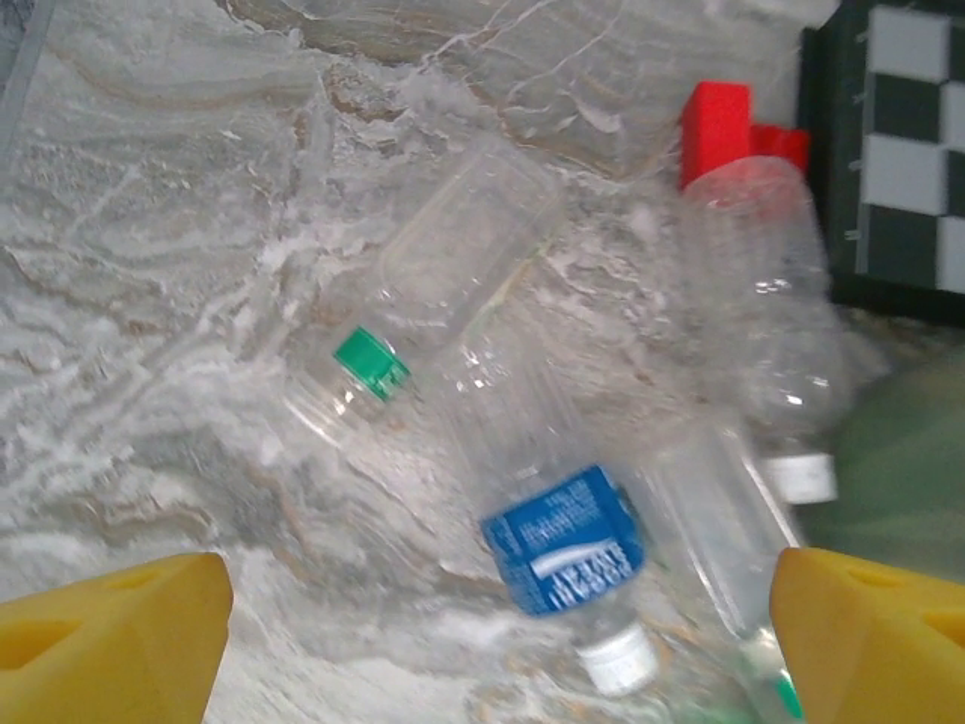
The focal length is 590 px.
**Does the extended centerline of the gripper come within 2 in of the blue-labelled bottle at pixel x=566, y=534?**
No.

**By how much, and which way, is the red block at pixel x=722, y=127 off to the side of the gripper? A rough figure will do.**
5 in right.

**What's the z-distance of the blue-labelled bottle at pixel x=566, y=534 from the camera? A rough figure will do.**
9 in.

